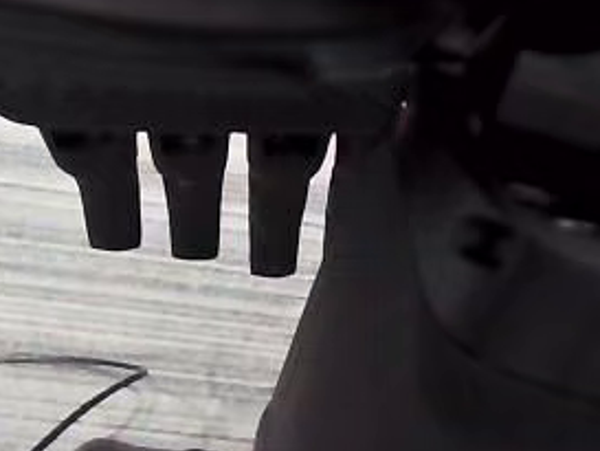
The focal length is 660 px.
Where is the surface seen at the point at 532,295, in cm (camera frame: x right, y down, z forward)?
(2.3, 0.7, 6.6)

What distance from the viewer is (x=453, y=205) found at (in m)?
0.068

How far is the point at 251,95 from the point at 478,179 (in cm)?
2.4

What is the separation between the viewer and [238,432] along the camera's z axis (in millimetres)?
588

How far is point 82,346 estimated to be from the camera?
1.925 feet

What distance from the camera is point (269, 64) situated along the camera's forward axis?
6.2 centimetres

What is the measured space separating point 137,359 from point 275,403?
0.511 meters

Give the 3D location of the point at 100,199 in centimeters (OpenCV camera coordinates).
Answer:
(-3.9, -0.5, 12.5)

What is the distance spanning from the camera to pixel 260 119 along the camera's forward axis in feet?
0.234

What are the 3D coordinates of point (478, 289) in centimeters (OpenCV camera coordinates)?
(1.8, 0.7, 6.9)

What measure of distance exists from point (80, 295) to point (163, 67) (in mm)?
576

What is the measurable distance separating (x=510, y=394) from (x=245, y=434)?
55.0 centimetres

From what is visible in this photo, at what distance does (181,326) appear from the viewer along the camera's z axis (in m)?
0.602

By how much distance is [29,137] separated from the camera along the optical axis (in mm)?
629

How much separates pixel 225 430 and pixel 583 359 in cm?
55.4

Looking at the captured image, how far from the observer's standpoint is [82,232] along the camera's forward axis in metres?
0.613

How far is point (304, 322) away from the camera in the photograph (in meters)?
0.099

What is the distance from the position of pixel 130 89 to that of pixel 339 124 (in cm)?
2.2
